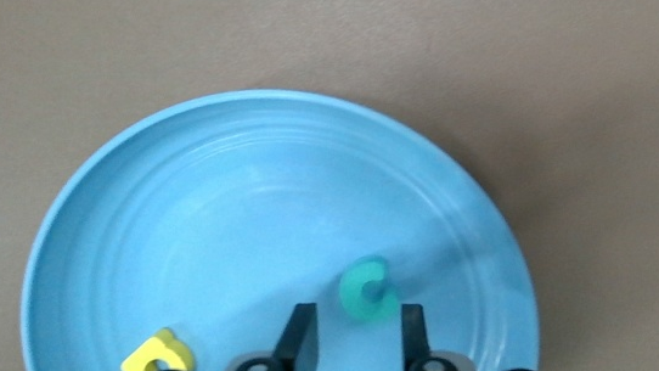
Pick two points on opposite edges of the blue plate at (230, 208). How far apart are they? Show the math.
True span ~ 18.6 cm
Opposite edges: (31, 254), (527, 273)
Span in pixels = sqrt((527 - 31)**2 + (273 - 254)**2) = 496 px
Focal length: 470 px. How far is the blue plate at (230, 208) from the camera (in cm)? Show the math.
Distance = focal length * true span / span in pixels = 470 * 18.6 / 496 = 17.6 cm
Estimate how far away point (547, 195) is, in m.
0.19
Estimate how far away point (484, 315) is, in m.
0.19
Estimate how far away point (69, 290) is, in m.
0.19
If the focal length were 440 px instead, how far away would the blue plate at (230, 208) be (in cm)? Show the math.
Distance = focal length * true span / span in pixels = 440 * 18.6 / 496 = 16.5 cm
